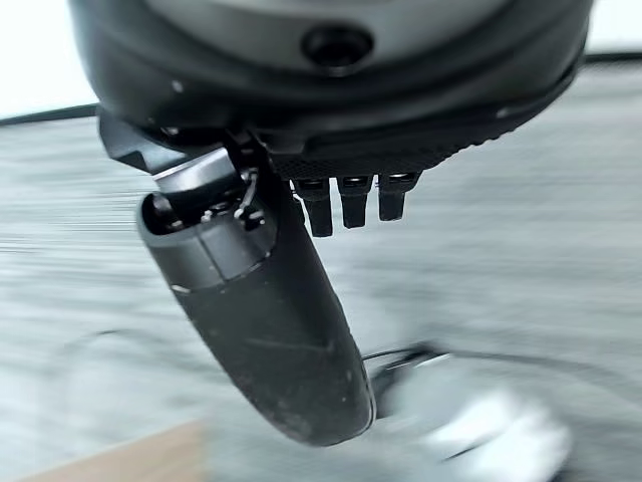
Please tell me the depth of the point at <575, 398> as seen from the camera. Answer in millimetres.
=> Approximately 278 mm
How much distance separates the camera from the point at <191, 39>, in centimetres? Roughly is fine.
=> Approximately 4 cm
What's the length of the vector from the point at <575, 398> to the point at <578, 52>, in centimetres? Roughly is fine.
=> Approximately 35 cm
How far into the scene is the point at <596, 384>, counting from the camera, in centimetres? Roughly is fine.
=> Approximately 28 cm
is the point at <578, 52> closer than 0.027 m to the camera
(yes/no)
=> No
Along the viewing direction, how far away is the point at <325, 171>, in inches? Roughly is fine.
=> Approximately 3 in
